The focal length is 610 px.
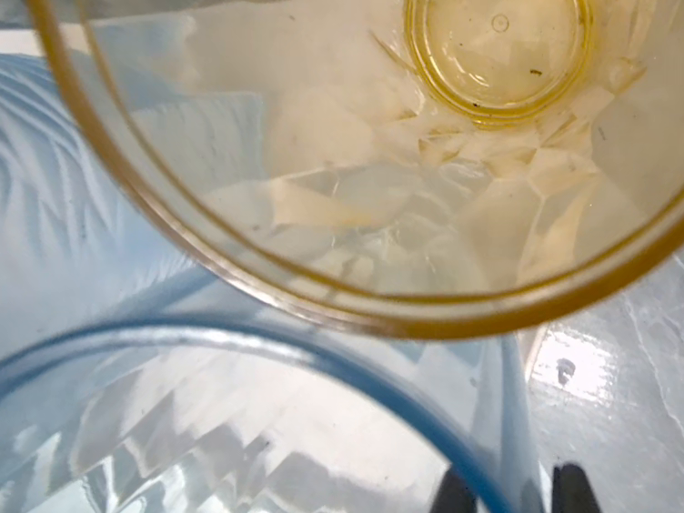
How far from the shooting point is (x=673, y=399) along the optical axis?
0.202m

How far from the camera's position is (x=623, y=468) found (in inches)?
8.40

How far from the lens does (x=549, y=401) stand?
21.4 cm

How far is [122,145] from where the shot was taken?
73 mm
